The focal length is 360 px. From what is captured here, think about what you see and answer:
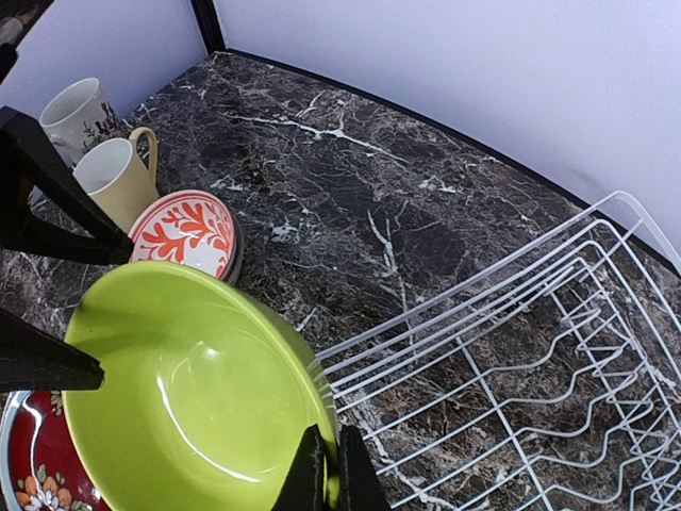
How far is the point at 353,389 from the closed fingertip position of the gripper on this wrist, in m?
0.221

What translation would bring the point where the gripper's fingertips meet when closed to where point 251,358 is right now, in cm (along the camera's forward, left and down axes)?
(3.8, 3.0, -1.4)

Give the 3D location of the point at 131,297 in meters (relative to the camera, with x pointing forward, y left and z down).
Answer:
(0.115, 0.070, 0.014)

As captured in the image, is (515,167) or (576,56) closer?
(576,56)

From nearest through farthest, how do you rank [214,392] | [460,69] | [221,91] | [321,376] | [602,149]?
1. [321,376]
2. [214,392]
3. [602,149]
4. [460,69]
5. [221,91]

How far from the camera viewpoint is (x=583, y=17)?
24.4cm

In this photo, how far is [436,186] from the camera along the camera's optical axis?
1.328 ft

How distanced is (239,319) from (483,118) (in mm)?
431

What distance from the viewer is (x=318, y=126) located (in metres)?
0.467

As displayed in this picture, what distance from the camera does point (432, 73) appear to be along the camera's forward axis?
0.425m

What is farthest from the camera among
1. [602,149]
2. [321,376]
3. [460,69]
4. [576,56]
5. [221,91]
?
[221,91]

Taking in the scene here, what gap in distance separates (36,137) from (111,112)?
0.348 m

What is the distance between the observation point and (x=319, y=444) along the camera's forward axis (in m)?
0.082

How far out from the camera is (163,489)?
119 millimetres

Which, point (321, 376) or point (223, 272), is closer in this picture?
point (321, 376)

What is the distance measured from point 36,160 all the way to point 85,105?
31.9cm

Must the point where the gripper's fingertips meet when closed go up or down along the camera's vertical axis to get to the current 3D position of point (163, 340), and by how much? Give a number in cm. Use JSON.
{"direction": "up", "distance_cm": 1.8}

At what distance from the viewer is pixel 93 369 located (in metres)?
0.100

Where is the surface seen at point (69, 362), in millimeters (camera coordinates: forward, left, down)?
(91, 82, 33)

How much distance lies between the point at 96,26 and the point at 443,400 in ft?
2.320

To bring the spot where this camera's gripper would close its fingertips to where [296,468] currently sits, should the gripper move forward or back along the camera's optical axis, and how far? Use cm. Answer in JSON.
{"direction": "back", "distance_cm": 2.3}

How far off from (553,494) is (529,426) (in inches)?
2.87

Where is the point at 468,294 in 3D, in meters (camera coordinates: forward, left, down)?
(0.339, -0.136, 0.037)

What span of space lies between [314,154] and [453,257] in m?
0.210

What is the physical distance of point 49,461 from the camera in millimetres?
228

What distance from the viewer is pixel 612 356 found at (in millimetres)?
289

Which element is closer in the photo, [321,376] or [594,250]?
[321,376]
